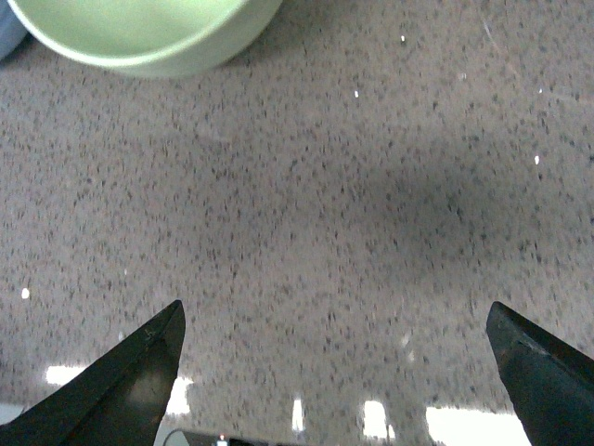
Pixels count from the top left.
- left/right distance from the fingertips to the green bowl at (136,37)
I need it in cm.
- 9.3cm left
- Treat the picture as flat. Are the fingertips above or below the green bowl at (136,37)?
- Below
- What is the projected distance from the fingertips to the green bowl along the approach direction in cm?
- 14.0cm
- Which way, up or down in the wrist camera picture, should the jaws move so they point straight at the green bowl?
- Up
